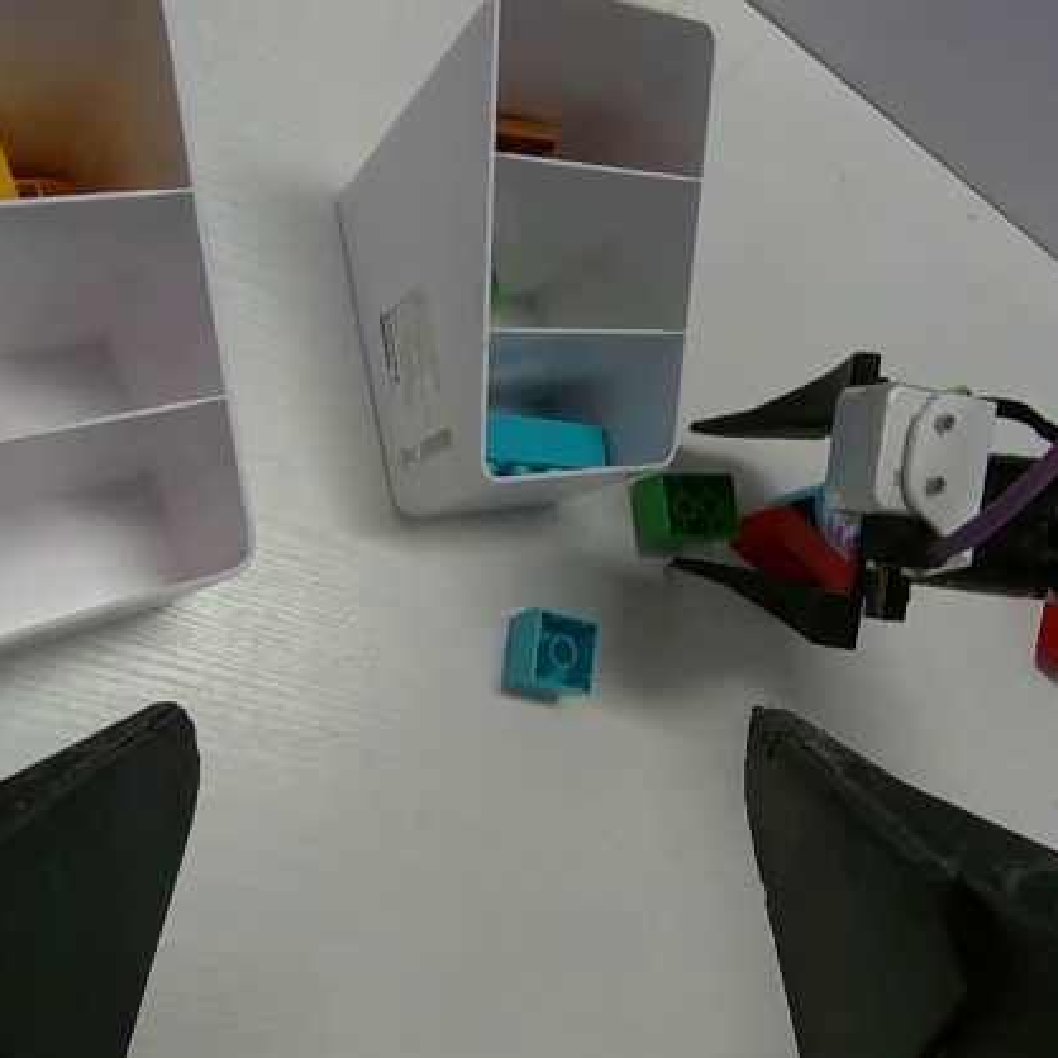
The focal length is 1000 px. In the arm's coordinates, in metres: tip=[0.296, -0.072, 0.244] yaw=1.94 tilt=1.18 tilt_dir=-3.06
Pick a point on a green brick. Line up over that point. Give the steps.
Green brick: at (682, 507)
Spot straight below the gripper: (108, 779)
Offset right in the image ≈ 0.247 m
Offset up in the image ≈ 0.134 m
Image right, in the arm's axes = (cos(yaw), sin(yaw)) = (cos(1.94), sin(1.94)) = (-0.361, 0.933)
Image up, in the arm's axes = (-sin(yaw), cos(yaw)) = (-0.933, -0.361)
Move = offset right * image right + offset up * image up = 0.247 * (-0.361, 0.933) + 0.134 * (-0.933, -0.361) = (-0.214, 0.182) m
Goal = tip + move = (0.296, -0.072) + (-0.214, 0.182) = (0.082, 0.110) m
Length of the move = sqrt((-0.214)^2 + 0.182^2) = 0.281 m
Lined up already (within 0.02 m)? 0.281 >= 0.02, so no
